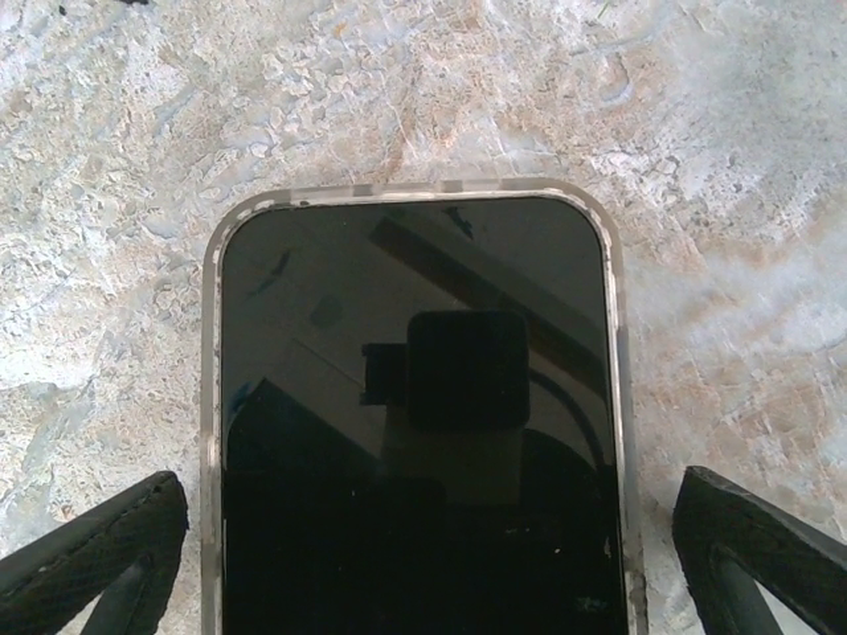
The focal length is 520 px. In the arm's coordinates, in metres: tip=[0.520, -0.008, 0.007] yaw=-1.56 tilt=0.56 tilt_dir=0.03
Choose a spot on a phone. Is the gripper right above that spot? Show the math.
Phone: at (418, 468)
Spot straight below the gripper: (429, 498)
Gap right in the picture ≈ -0.002 m
Gap up in the picture ≈ 0.006 m
Picture right, in the arm's axes = (cos(yaw), sin(yaw)) = (cos(-1.56), sin(-1.56)) = (0.011, -1.000)
Picture up, in the arm's axes = (-sin(yaw), cos(yaw)) = (1.000, 0.011)
Move = gap right · picture right + gap up · picture up = -0.002 · (0.011, -1.000) + 0.006 · (1.000, 0.011) = (0.006, 0.002) m
Goal = tip + move = (0.520, -0.008) + (0.006, 0.002) = (0.526, -0.006) m
Distance to move = √(0.006² + 0.002²) = 0.006 m
Lined up (within 0.02 m)? 0.006 < 0.02, so yes
